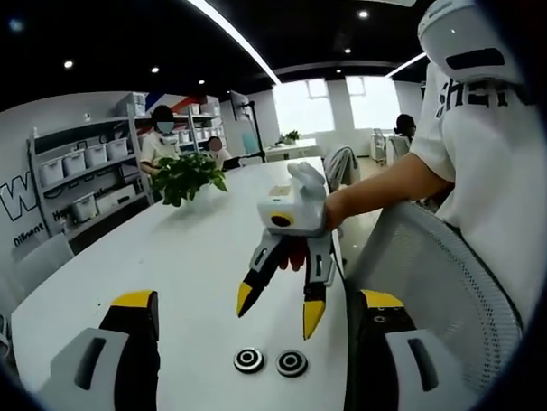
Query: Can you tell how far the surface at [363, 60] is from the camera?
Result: approx. 360.4 centimeters
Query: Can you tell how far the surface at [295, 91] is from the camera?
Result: approx. 508.6 centimeters
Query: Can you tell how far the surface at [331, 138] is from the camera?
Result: approx. 534.2 centimeters
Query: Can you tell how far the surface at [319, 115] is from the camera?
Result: approx. 518.5 centimeters
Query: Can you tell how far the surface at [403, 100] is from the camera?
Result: approx. 440.1 centimeters
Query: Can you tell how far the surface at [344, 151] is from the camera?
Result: approx. 106.8 centimeters
